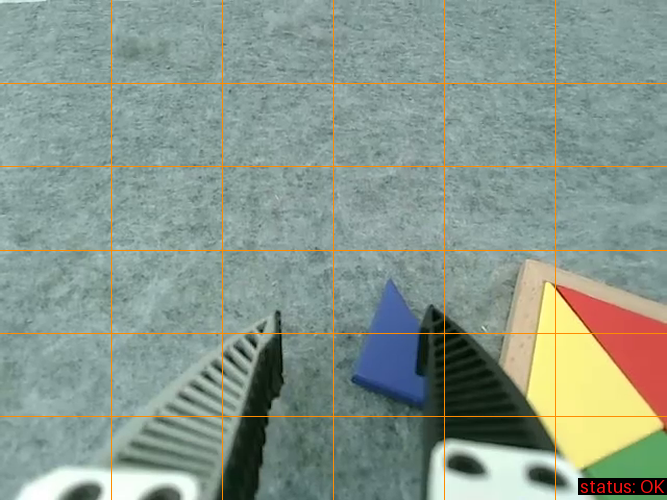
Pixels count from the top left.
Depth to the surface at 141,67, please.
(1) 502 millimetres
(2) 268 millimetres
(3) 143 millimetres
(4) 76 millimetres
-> 2
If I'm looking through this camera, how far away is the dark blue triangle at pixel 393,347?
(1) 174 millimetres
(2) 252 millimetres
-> 1
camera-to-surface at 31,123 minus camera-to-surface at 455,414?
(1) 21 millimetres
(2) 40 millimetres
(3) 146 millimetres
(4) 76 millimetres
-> 3
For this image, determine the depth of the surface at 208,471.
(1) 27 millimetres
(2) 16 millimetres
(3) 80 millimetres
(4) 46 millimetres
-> 3
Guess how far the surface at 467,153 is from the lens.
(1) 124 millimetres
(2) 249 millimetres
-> 2
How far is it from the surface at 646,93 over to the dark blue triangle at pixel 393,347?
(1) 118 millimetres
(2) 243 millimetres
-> 2
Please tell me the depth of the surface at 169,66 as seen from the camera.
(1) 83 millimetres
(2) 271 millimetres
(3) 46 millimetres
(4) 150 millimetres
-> 2
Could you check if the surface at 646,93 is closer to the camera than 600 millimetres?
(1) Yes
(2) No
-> 1
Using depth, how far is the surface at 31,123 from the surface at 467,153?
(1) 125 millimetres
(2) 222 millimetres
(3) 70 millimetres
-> 2
